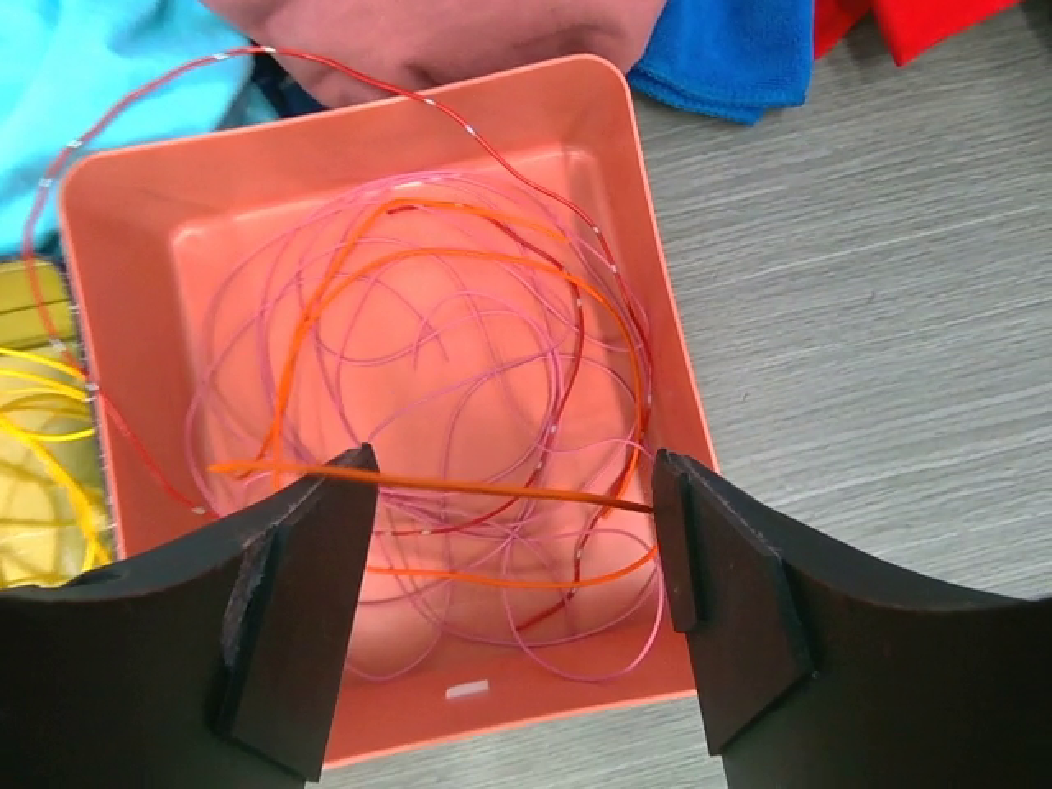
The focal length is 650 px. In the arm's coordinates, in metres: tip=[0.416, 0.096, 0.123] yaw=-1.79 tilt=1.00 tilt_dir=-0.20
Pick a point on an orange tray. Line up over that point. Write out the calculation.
Orange tray: at (158, 217)
Spot straight below the gripper: (529, 472)
Gap right in the picture ≈ -0.139 m
Gap up in the picture ≈ 0.093 m
Picture right, in the arm's axes = (cos(yaw), sin(yaw)) = (cos(-1.79), sin(-1.79)) = (-0.217, -0.976)
Picture up, in the arm's axes = (-sin(yaw), cos(yaw)) = (0.976, -0.217)
Move = gap right × picture right + gap up × picture up = -0.139 × (-0.217, -0.976) + 0.093 × (0.976, -0.217) = (0.121, 0.115) m
Target = tip + move = (0.416, 0.096) + (0.121, 0.115) = (0.537, 0.211) m
Length of the move = √(0.121² + 0.115²) = 0.167 m
Lined up already (within 0.02 m)? 0.167 ≥ 0.02, so no
